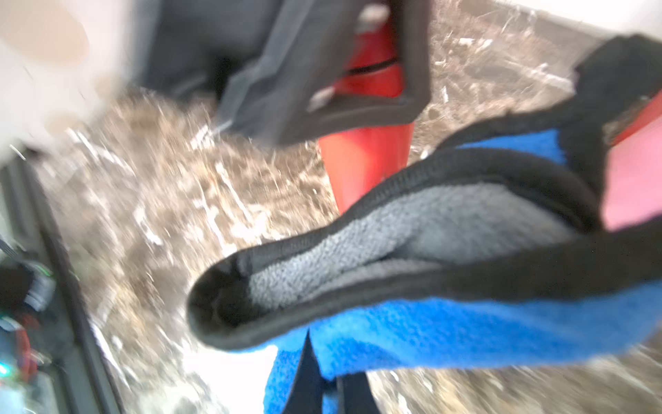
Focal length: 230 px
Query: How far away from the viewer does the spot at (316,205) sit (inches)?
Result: Somewhere near 11.4 inches.
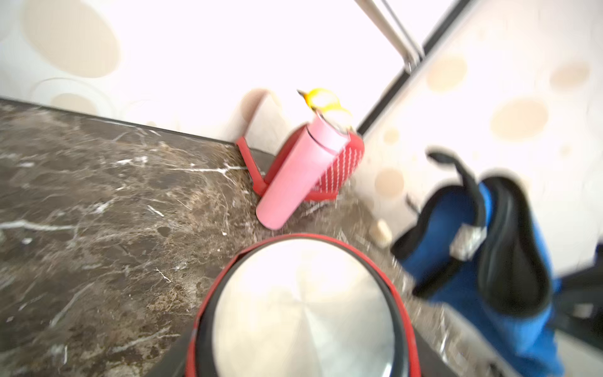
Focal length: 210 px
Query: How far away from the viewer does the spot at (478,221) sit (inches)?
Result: Somewhere near 6.0 inches.
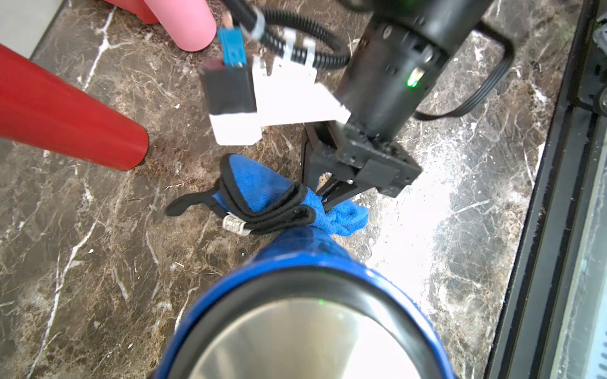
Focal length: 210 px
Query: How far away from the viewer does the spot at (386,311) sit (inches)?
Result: Somewhere near 2.4 inches.
